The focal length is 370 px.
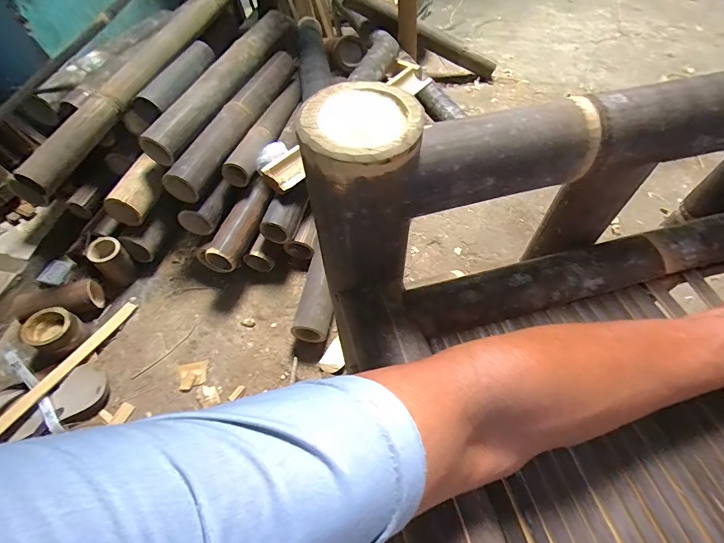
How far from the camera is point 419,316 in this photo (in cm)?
32.7

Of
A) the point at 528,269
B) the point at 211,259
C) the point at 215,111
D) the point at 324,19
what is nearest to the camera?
the point at 528,269

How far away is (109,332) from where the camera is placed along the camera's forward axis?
26.24 inches

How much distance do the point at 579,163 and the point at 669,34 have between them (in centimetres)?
153.9

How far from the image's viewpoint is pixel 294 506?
14.4 cm

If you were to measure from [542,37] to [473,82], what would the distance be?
0.358m

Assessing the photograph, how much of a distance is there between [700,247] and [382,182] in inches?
13.15

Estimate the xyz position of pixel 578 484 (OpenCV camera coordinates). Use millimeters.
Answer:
(152, 149, 262)

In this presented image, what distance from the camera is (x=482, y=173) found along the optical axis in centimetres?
25.8

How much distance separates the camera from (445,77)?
1.176 meters

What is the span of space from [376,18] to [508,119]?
0.971m

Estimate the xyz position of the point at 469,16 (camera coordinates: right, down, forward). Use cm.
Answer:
(39.4, -92.6, 135.7)

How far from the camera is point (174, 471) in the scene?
13.5 centimetres

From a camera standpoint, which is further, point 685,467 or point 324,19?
point 324,19

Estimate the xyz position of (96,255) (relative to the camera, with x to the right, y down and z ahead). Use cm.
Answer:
(-49.0, -3.0, 68.5)

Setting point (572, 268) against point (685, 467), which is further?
point (572, 268)

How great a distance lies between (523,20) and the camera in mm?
1360

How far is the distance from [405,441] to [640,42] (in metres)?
1.645

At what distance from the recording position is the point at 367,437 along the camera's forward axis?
168mm

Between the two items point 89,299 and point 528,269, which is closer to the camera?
point 528,269

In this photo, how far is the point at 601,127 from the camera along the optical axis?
0.268m

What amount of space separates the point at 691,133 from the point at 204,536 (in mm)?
400

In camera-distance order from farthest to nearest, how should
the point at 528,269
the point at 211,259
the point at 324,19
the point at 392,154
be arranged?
1. the point at 324,19
2. the point at 211,259
3. the point at 528,269
4. the point at 392,154
